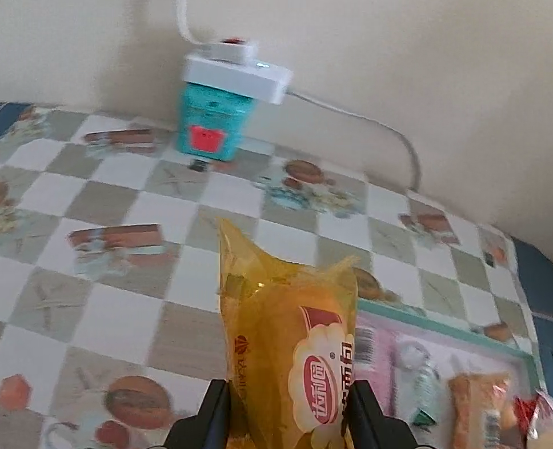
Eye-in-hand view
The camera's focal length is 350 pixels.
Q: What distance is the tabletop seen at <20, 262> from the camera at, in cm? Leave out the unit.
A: 26.7
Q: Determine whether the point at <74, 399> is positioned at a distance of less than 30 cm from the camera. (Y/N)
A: Y.
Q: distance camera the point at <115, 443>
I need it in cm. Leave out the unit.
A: 19.4
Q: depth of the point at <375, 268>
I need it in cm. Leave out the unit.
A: 38.3
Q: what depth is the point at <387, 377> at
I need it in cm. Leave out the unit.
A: 24.8
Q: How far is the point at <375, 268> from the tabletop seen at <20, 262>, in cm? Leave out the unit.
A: 37.3
